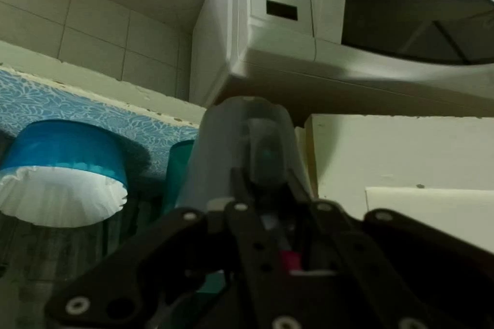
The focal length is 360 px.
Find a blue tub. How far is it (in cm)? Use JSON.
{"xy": [64, 144], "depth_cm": 30.4}
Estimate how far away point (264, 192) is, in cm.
15.2
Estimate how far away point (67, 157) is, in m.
0.30
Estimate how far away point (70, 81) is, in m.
0.27
